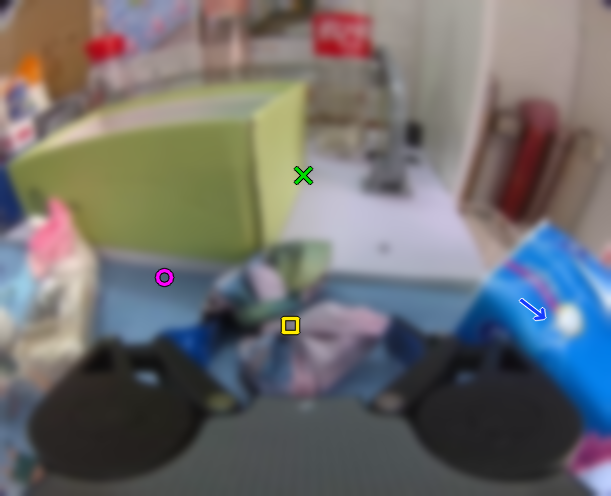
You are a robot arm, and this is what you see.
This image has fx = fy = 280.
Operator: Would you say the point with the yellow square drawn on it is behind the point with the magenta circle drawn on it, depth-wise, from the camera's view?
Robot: nope
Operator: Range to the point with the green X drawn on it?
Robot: 25.7 centimetres
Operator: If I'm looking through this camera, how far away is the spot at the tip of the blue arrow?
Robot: 9.0 centimetres
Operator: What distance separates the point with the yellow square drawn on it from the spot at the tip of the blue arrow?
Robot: 11.0 centimetres
